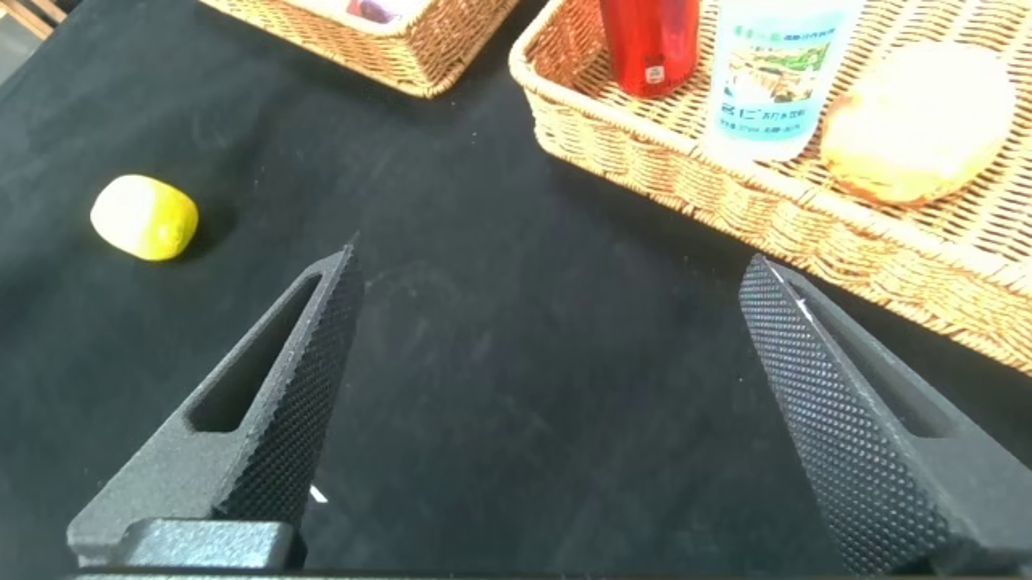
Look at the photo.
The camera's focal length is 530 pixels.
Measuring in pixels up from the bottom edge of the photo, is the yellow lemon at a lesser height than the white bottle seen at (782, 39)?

Yes

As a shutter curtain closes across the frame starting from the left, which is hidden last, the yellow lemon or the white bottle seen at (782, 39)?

The white bottle

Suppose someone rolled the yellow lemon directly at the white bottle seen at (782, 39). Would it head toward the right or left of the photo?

Right

